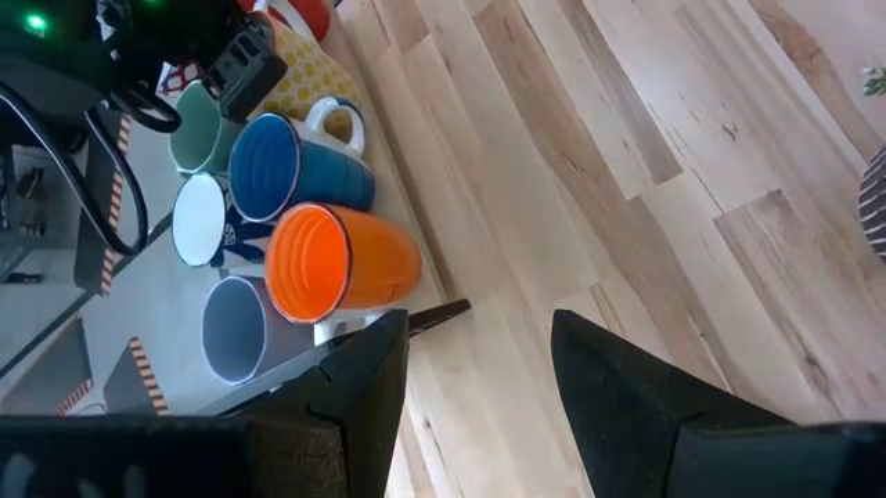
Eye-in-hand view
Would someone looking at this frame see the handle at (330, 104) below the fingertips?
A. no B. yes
A.
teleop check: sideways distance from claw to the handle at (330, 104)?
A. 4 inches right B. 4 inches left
B.
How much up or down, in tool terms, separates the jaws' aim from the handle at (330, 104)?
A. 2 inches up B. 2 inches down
A.
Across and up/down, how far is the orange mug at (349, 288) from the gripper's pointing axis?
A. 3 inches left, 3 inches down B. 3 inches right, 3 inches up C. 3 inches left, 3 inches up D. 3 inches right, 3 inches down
A.
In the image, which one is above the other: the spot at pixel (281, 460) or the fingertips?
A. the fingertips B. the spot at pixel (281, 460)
A.
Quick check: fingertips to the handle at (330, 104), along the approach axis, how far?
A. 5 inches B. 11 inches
B.
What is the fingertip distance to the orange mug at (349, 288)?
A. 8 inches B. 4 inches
A.
